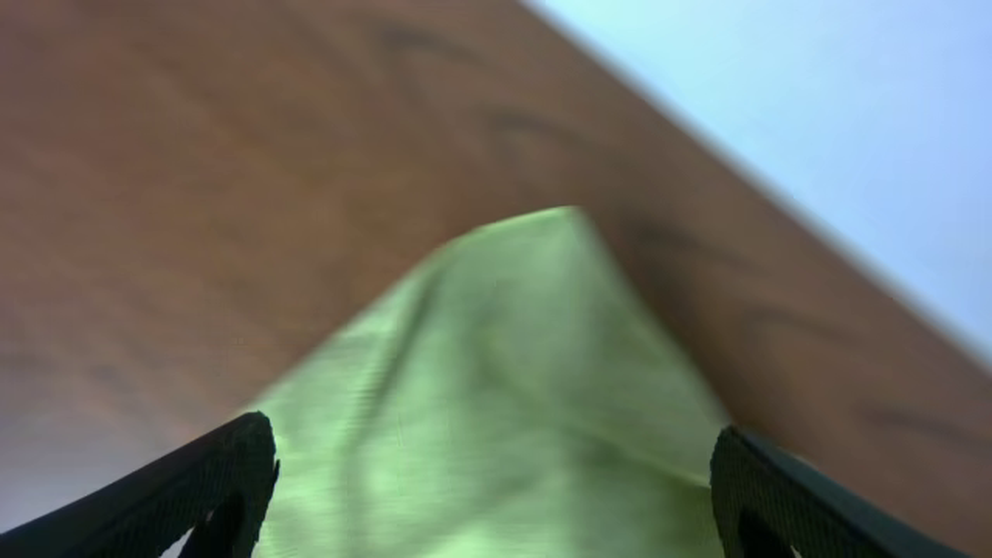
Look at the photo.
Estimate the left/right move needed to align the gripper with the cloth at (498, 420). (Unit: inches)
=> 0.1 inches right
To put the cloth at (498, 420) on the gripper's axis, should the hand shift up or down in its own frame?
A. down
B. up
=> A.
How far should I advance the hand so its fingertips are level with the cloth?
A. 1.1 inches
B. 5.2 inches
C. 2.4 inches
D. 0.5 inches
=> B.
